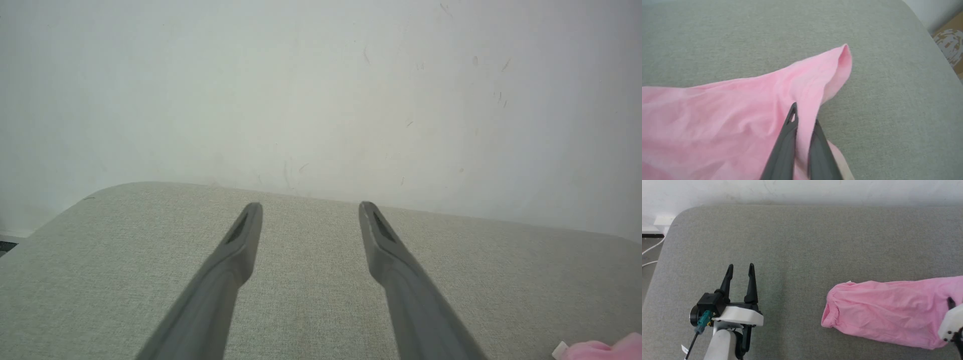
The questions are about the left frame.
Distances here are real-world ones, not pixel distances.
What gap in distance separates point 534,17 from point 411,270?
1.886 feet

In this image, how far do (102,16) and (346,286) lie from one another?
0.563m

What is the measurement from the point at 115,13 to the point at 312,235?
485mm

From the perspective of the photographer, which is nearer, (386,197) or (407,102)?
(407,102)

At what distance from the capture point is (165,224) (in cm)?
29.7

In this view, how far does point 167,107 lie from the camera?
1.542ft

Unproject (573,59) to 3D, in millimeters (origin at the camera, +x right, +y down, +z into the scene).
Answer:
(485, -221, 438)

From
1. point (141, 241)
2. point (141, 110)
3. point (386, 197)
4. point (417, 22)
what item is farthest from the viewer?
point (386, 197)

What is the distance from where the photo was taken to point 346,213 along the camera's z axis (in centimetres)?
37.4

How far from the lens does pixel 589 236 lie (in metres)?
0.440

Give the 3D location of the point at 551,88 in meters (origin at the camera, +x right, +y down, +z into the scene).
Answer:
(0.462, -0.172, 0.464)

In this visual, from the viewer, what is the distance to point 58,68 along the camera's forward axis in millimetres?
428

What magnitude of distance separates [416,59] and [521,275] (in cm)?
36.9

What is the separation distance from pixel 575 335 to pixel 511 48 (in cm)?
45.2

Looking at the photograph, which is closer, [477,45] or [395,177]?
[477,45]

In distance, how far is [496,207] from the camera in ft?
1.965

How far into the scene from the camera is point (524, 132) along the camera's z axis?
0.507m

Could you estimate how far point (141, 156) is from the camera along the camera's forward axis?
0.517 meters

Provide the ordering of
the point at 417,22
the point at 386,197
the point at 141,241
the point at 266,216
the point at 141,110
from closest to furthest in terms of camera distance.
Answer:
the point at 141,241 < the point at 266,216 < the point at 417,22 < the point at 141,110 < the point at 386,197

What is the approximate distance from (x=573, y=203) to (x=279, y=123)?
760 millimetres

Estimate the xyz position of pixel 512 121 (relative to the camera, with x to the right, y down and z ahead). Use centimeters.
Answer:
(40.0, -11.1, 49.4)

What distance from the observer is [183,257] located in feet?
0.822

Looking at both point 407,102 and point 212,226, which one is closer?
point 212,226
